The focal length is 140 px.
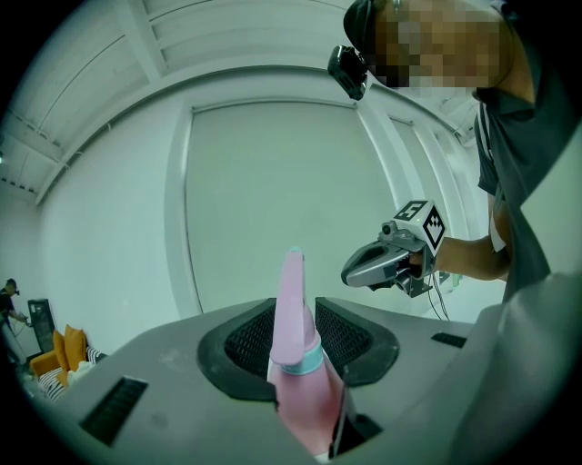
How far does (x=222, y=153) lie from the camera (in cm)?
81.4

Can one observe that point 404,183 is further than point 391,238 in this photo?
Yes

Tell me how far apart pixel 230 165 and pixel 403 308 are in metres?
1.670

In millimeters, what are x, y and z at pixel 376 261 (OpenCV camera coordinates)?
(120, 41, 175)

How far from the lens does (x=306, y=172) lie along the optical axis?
873 millimetres

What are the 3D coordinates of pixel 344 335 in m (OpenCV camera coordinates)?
(0.031, 0.061, 0.067)

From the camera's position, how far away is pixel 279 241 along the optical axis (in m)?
0.796

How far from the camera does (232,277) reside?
0.736m

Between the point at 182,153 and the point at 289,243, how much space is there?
0.954 metres

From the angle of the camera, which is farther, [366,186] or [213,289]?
[366,186]

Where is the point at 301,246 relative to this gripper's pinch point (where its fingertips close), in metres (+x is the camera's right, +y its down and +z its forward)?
(0.046, 0.032, 0.696)

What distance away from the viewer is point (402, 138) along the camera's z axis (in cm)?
111.4

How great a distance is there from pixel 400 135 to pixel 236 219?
6.182ft

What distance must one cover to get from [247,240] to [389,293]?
3.485ft

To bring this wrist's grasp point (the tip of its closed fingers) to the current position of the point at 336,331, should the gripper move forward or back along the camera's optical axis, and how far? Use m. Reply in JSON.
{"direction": "back", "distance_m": 0.036}

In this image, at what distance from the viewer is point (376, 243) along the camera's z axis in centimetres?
22.3

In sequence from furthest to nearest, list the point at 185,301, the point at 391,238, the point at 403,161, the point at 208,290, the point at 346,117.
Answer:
the point at 346,117 → the point at 403,161 → the point at 208,290 → the point at 185,301 → the point at 391,238

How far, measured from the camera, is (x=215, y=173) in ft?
2.602

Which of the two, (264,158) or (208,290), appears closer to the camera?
(208,290)

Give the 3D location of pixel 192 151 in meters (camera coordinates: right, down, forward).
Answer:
(-0.729, -0.593, 0.785)

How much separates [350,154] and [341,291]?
1.009m

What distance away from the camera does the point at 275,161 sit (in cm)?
85.5

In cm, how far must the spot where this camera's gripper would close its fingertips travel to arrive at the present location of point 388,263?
13.5

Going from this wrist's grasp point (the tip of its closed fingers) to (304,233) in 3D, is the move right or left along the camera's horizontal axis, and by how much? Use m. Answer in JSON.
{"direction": "right", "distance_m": 0.063}

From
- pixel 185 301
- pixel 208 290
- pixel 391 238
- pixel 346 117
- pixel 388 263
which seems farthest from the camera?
pixel 346 117

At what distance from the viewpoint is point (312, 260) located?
0.806m

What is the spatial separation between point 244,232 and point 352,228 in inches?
27.00
